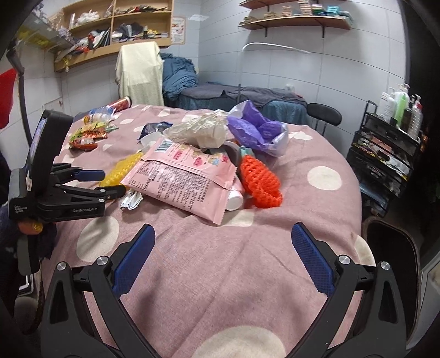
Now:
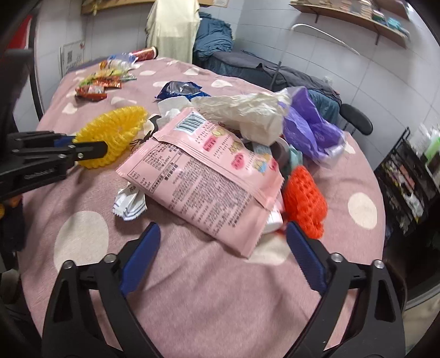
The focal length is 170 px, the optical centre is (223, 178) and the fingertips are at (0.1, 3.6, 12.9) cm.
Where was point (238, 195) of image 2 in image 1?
[201, 181]
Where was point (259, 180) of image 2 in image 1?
[214, 170]
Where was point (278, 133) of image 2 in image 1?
[223, 138]
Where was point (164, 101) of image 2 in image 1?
[144, 137]
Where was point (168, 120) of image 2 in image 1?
[149, 147]
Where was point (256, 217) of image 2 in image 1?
[219, 194]
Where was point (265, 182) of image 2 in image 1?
[219, 171]
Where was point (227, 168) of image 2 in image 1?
[191, 166]
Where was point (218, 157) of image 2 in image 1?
[184, 161]
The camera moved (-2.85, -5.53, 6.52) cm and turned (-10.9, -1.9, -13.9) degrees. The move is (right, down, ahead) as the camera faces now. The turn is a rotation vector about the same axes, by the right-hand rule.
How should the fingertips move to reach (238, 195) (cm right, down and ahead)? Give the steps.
Same point in image 1: (201, 181)
Lens distortion: small
With the camera's turn undone = (201, 181) rotated by (10.9, 1.9, 13.9) degrees = (210, 144)
Shift in y = 144 - 195 = -51 px
Pixels from centre = 144 - 178 = -34 px
Depth = (focal length * move down - pixels from centre * move ahead) / shift = (170 * (-5.53) - (-34) * 6.52) / (-51) = (-940.1 - (-221.68)) / (-51) = -718.42 / (-51) = 14.1 cm
Right of the camera = (x - centre x) * depth / focal length = (238 - 223) * 14.1 / 170 = 1.2 cm
Down from the camera = (y - centre y) * depth / focal length = (195 - 178) * 14.1 / 170 = 1.4 cm
From the fingertips = (right, down, depth) - fingertips = (1.2, 1.4, 14.1) - (0.1, 3.6, 12.9) = (1.1, -2.2, 1.2) cm
Would the fingertips close on that exact spot? no
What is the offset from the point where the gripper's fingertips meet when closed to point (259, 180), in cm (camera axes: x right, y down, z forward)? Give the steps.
Same point in image 1: (214, 170)
Lens distortion: small
With the camera's turn undone = (214, 170) rotated by (10.9, 1.9, 13.9) degrees = (226, 136)
Shift in y = 136 - 180 = -44 px
Pixels from centre = 136 - 178 = -42 px
Depth = (focal length * move down - pixels from centre * move ahead) / shift = (170 * (-5.53) - (-42) * 6.52) / (-44) = (-940.1 - (-273.84)) / (-44) = -666.26 / (-44) = 15.1 cm
Right of the camera = (x - centre x) * depth / focal length = (259 - 223) * 15.1 / 170 = 3.2 cm
Down from the camera = (y - centre y) * depth / focal length = (180 - 178) * 15.1 / 170 = 0.2 cm
From the fingertips = (right, down, depth) - fingertips = (3.2, 0.2, 15.1) - (0.1, 3.6, 12.9) = (3.1, -3.4, 2.2) cm
Would the fingertips close on that exact spot? no
